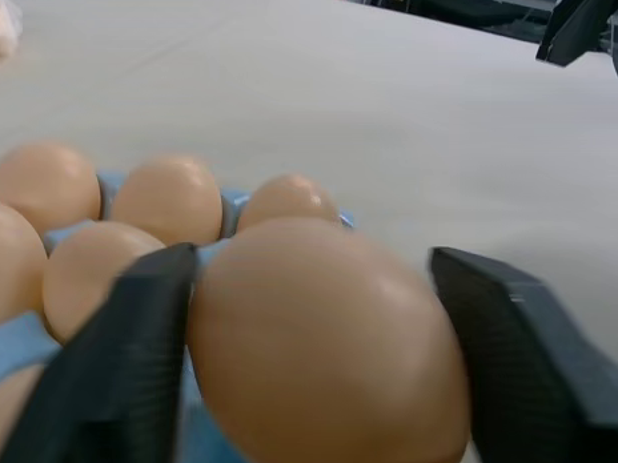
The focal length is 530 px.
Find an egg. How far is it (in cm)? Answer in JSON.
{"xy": [324, 347], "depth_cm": 7.5}
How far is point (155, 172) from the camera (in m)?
0.190
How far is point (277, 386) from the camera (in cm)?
7.5
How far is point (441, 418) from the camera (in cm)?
7.4
